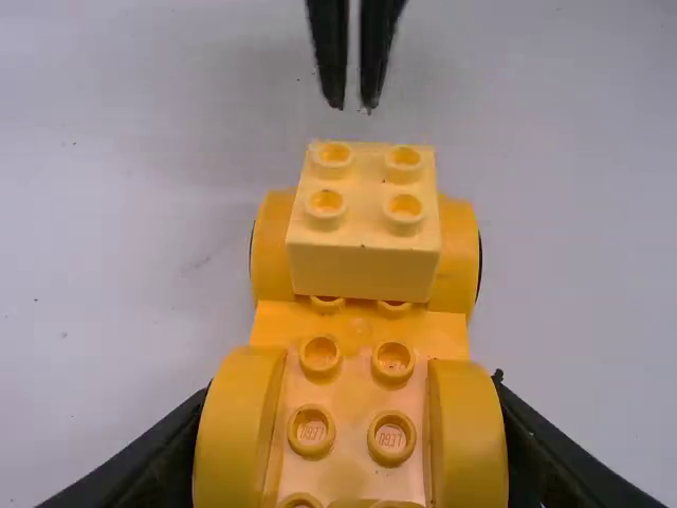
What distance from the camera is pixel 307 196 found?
9.1 centimetres

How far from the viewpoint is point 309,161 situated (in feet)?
0.319

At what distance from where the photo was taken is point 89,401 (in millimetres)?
108

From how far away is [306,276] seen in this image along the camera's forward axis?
0.092 metres

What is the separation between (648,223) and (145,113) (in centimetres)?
20.7

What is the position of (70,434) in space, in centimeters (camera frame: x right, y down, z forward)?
(-7.0, 4.5, 10.3)

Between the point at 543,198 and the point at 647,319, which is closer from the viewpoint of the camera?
the point at 647,319

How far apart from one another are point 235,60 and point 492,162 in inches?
5.40

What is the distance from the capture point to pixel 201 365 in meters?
0.114

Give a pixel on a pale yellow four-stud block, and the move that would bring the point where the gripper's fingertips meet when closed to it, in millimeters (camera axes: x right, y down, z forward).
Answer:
(364, 273), offset (3, -31, -5)

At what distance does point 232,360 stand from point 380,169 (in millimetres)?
53

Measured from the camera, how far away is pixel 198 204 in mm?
149

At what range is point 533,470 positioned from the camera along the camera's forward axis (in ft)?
0.219

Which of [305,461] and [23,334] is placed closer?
[305,461]

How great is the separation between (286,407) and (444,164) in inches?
4.53

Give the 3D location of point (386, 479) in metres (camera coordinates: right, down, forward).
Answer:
(0.008, 0.043, 0.080)

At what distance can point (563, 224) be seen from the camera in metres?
0.146

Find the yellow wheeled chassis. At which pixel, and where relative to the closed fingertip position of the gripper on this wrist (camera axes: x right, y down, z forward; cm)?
(243, 433), offset (-1.9, -0.3, -2.2)

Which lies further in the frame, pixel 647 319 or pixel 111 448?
pixel 647 319
